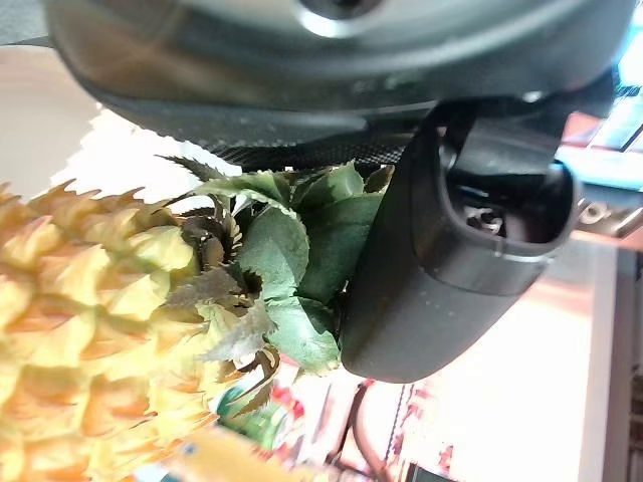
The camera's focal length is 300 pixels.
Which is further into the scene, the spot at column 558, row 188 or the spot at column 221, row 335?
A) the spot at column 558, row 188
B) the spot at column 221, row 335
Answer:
B)
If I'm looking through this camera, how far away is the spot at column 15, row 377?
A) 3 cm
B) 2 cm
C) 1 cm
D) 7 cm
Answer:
D)
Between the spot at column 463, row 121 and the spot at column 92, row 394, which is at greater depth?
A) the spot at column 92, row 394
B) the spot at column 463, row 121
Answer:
A)
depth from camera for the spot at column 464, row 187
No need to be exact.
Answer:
6 cm.
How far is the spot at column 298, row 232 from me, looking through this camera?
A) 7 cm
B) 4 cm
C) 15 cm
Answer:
A)
